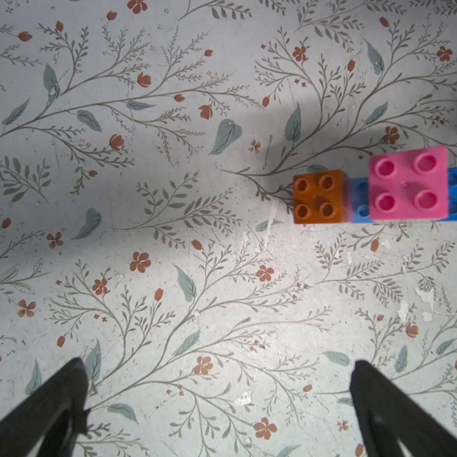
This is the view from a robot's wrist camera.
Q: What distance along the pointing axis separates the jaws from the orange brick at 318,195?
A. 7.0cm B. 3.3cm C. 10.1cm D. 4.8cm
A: C.
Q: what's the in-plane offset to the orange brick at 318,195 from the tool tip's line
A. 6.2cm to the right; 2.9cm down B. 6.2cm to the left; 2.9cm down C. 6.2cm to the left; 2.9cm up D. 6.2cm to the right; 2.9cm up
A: D.
